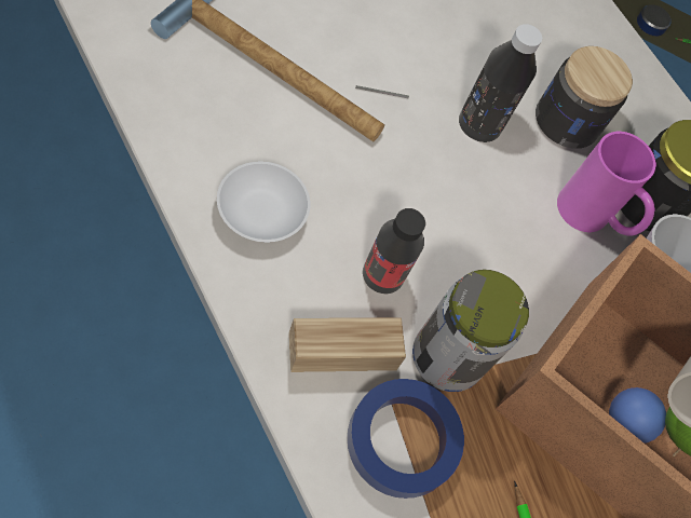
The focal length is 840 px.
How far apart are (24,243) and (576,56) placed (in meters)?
1.127

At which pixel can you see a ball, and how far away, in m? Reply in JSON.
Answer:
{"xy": [639, 412], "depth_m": 0.830}

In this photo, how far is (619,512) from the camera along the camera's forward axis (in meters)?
0.838

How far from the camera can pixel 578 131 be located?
100.6 centimetres

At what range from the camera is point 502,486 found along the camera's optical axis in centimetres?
82.9

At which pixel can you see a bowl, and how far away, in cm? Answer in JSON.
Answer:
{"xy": [263, 202], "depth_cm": 92.3}

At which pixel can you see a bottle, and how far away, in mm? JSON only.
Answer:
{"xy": [394, 251], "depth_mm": 828}

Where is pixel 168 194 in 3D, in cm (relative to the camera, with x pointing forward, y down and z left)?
(91.0, -6.9, 19.0)

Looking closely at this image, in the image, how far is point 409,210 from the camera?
2.679ft

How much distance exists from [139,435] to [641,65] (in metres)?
1.037

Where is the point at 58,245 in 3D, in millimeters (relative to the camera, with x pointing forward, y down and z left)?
(1649, -26, 557)

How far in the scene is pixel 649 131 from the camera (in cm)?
108.3

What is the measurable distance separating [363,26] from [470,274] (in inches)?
17.42

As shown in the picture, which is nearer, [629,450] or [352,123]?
[629,450]

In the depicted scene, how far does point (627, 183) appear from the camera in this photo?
89.5 cm

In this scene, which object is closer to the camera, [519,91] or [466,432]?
[466,432]

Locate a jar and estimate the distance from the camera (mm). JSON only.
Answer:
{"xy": [471, 330], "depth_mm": 744}

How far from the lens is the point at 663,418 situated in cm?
83.5

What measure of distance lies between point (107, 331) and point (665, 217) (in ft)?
3.467

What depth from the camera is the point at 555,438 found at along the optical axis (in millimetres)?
823
